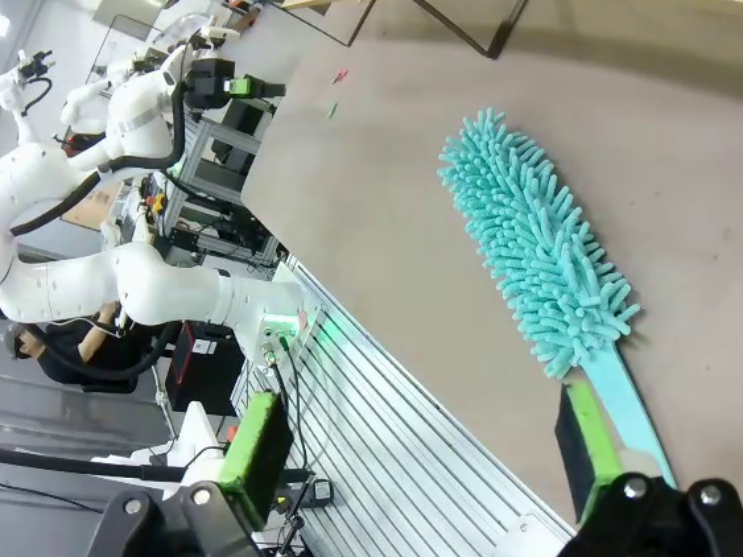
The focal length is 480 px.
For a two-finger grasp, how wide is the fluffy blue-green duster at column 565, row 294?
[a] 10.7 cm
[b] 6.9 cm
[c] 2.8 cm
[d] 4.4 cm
a
